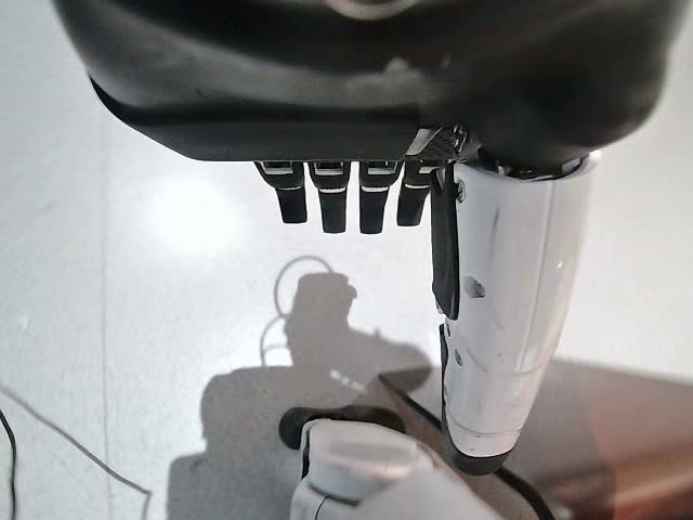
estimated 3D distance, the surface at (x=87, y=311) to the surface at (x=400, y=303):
455mm.
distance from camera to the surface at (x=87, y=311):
500mm.
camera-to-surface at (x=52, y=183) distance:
534mm.
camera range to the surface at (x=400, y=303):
564mm.
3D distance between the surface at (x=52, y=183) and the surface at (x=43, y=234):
80mm.
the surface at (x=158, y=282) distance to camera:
521mm.
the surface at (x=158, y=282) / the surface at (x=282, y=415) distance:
265mm.
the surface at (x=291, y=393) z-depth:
510mm.
